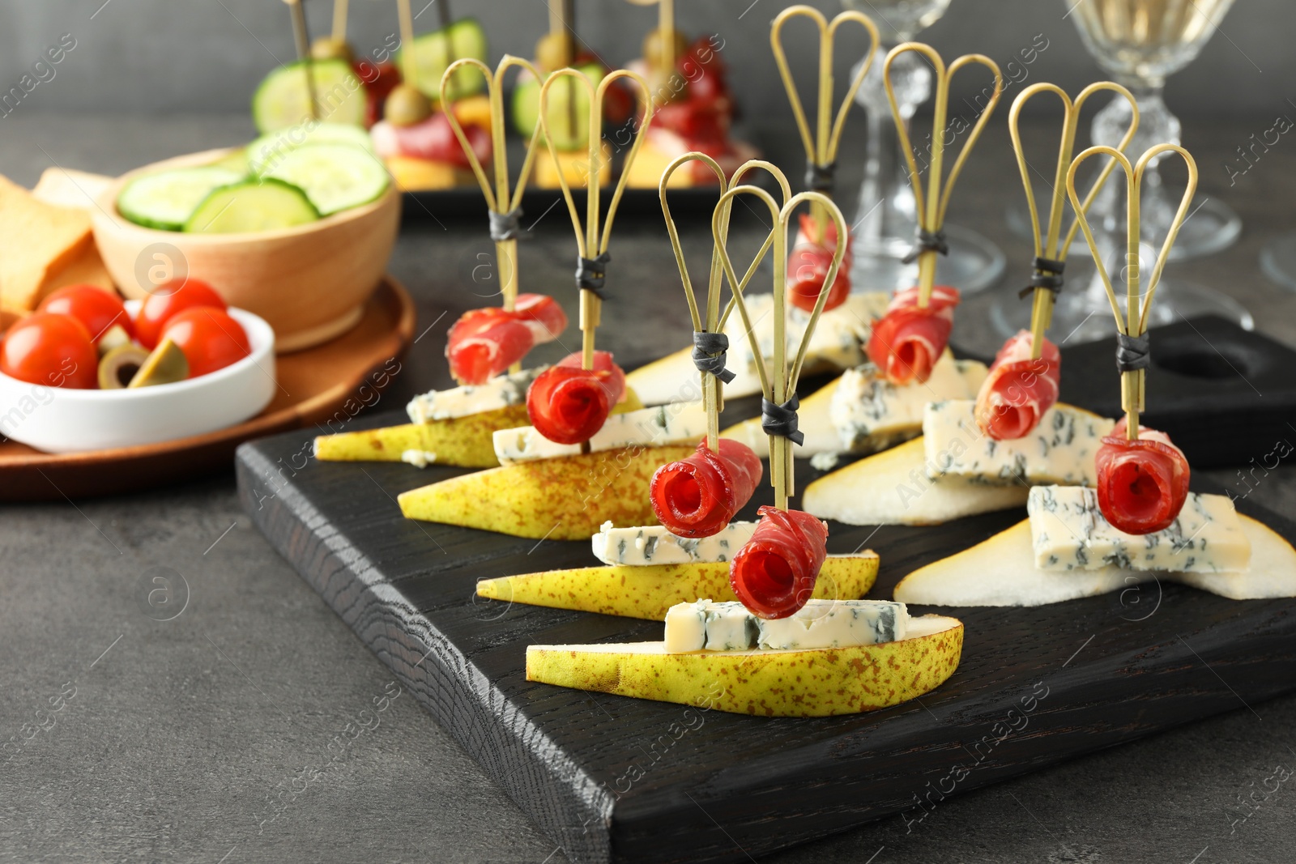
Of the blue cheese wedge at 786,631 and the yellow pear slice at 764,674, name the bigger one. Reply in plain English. The yellow pear slice, at its longest.
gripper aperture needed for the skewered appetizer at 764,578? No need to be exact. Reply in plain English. It's about 9 centimeters across.
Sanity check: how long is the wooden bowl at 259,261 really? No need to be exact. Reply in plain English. 8 centimeters, roughly.
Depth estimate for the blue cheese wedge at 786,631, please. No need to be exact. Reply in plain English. 43 centimeters, roughly.
